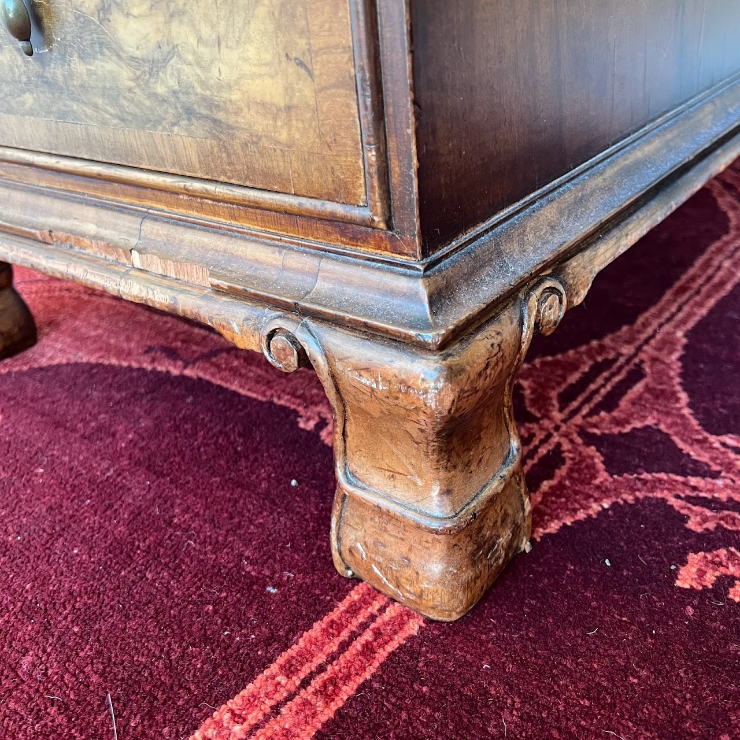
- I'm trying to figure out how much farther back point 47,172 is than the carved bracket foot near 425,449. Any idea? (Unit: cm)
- 12 cm
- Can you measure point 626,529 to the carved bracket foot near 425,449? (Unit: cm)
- 17 cm
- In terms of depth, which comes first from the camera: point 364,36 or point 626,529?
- Point 364,36
